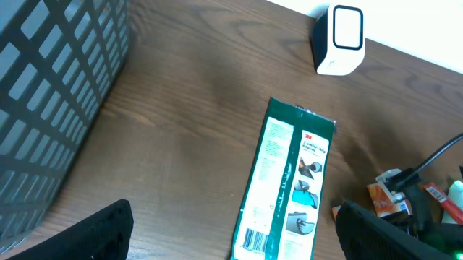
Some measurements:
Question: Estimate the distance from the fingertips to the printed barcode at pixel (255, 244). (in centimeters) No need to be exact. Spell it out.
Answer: thirty centimetres

